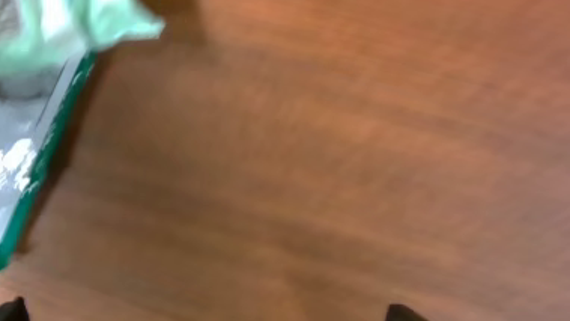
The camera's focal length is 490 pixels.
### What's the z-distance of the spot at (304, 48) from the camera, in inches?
8 in

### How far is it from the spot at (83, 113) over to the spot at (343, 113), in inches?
4 in

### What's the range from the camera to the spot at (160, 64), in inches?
8 in

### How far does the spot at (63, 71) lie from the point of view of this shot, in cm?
18 cm

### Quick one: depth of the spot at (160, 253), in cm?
21 cm

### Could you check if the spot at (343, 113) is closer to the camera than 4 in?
no

